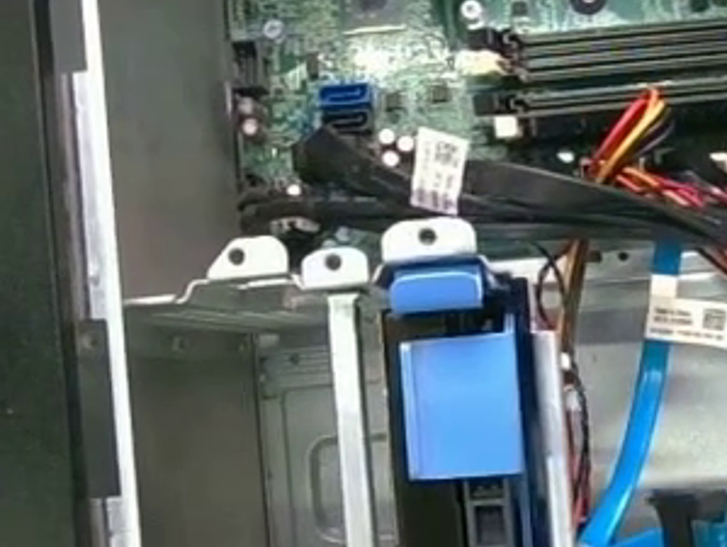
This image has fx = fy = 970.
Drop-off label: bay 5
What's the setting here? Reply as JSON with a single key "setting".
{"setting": "inside an open computer case"}
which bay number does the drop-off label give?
The drop-off label gives bay 5.
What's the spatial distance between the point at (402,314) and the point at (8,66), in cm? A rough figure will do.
8 cm
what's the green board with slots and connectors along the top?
a computer motherboard
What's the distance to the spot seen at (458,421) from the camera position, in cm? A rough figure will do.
18 cm
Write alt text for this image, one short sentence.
Inside of an open desktop computer case, with a blue plastic drive caddy in a metal bay below the motherboard.
